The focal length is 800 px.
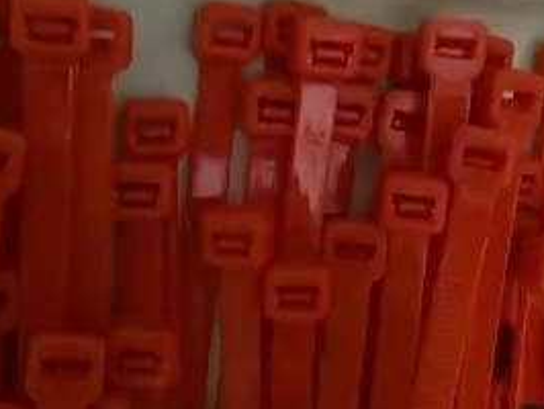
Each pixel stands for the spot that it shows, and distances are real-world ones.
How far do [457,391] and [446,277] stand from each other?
1.9 cm

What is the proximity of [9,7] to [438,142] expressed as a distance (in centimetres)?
6.2

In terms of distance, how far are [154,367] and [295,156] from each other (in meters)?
0.035

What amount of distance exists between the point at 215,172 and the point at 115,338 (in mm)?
26

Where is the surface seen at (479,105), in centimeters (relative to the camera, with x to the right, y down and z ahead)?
(3.1, -1.5, 11.6)

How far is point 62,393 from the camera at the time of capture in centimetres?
10.8

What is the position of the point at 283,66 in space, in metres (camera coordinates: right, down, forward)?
(0.002, -0.020, 0.117)

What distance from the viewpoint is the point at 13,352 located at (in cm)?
11.1

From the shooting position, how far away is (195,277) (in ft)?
0.381

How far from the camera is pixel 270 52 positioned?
11.7cm

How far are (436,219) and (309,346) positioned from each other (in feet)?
0.084

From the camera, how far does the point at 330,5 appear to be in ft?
0.386

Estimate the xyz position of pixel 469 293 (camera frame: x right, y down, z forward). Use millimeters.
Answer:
(29, 13, 115)

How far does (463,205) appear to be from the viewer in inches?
4.45

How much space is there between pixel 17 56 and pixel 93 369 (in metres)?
0.042

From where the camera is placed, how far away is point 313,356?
0.119 m

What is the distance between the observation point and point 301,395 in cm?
11.7

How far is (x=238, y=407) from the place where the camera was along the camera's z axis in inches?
4.57
